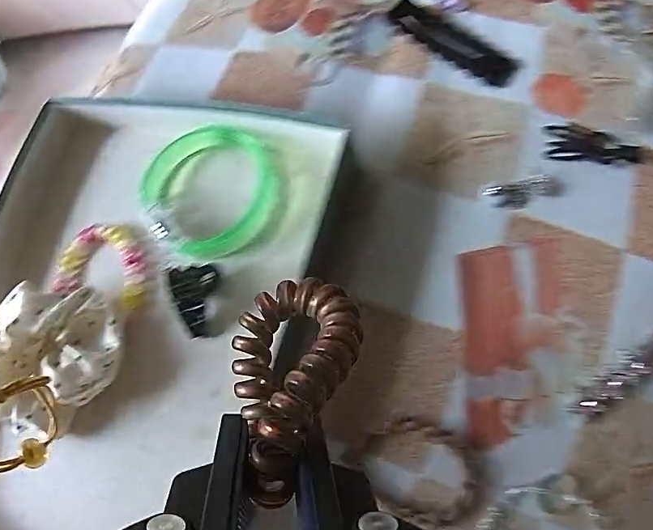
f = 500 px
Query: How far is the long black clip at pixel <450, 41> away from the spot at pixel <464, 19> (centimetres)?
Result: Approximately 2.7 cm
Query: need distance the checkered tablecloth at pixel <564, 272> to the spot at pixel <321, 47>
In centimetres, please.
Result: Approximately 19.3 cm
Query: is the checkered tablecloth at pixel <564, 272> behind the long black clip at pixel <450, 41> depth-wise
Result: No
